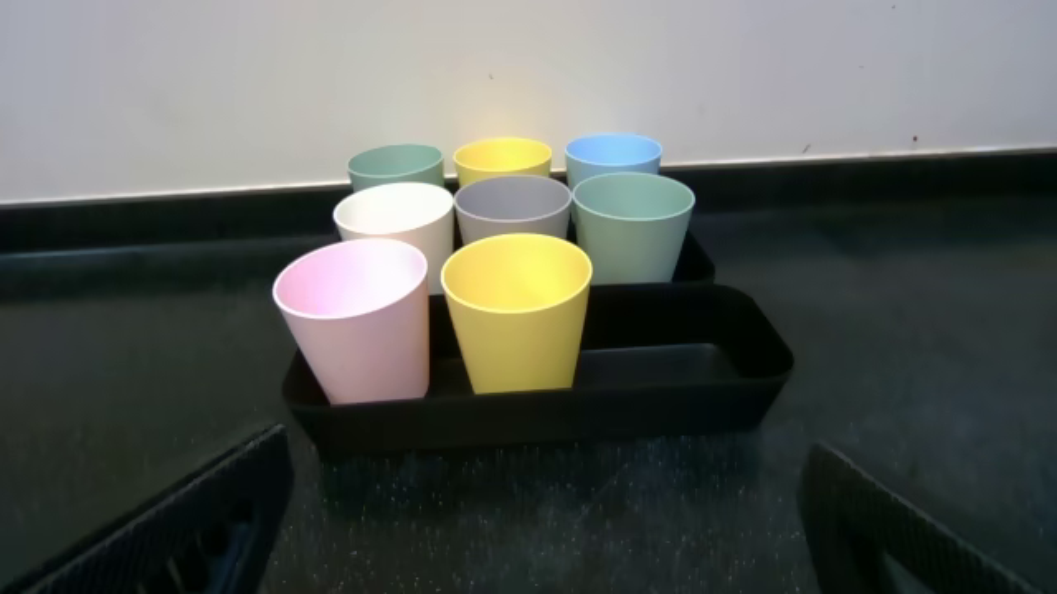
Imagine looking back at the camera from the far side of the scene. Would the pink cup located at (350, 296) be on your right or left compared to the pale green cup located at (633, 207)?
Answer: right
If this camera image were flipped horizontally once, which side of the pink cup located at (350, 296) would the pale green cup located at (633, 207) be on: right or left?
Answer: left
